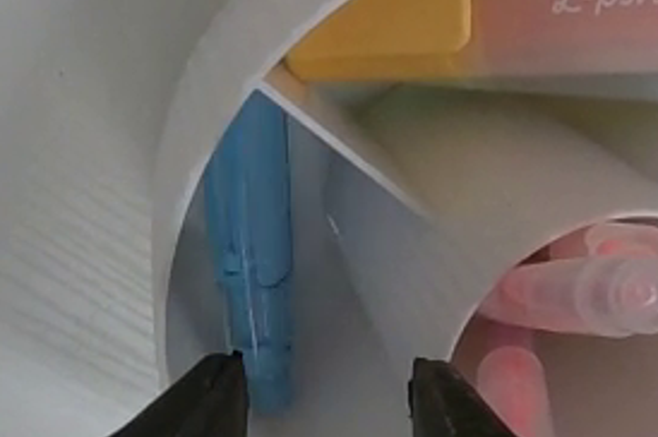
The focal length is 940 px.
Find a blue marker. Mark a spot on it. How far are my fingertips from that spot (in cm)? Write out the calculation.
Where the fingertips would meet: at (327, 375), depth ≈ 14.9 cm
Blue marker: at (248, 210), depth ≈ 19.7 cm
Ahead = object depth − fingertip depth = 19.7 − 14.9 = 4.8 cm
Right of the fingertips ≈ -1.8 cm
Down from the fingertips ≈ -2.9 cm
Straight-line distance = √(ahead² + right² + down²) = √(4.8² + (-1.8)² + (-2.9)²) = 5.9 cm
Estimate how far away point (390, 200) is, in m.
0.18
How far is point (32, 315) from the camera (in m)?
0.25
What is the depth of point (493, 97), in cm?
19.7
